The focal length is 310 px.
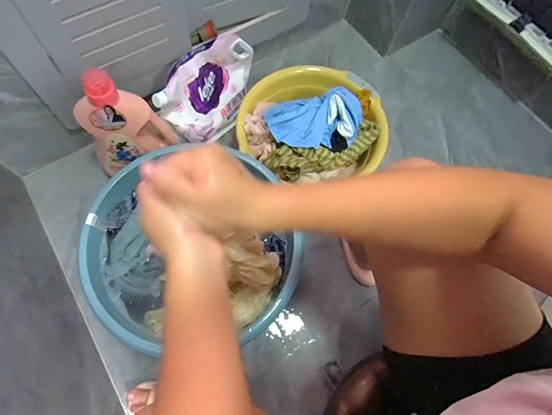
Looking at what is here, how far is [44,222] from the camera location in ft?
2.550

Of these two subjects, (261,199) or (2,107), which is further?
(2,107)

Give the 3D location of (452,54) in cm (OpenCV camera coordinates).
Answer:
(59.3, -51.3, 117.7)

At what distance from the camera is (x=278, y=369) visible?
707 millimetres

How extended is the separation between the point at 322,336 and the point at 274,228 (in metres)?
0.554

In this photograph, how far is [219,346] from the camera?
25.4 cm

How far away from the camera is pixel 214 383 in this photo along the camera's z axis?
0.775 ft

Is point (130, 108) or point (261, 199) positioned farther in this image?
point (130, 108)

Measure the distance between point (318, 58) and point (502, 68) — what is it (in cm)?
56.4

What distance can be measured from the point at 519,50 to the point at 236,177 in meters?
1.110

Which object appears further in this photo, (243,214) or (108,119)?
(108,119)

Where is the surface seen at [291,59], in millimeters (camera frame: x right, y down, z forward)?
(43, -496, 1117)

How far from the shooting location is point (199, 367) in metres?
0.238

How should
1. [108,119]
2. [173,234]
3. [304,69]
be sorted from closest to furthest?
[173,234] → [108,119] → [304,69]

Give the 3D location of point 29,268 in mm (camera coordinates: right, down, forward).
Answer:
(-522, 129, 602)

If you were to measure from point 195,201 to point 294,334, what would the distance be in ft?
1.902

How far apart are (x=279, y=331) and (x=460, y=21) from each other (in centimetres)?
111.2

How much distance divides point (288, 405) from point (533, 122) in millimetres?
1107

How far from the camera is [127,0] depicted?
67.5 centimetres

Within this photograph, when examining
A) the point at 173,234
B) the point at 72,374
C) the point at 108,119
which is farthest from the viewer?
the point at 108,119

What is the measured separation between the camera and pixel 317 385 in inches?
28.43

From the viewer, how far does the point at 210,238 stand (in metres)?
0.289

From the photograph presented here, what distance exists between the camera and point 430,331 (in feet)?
1.276
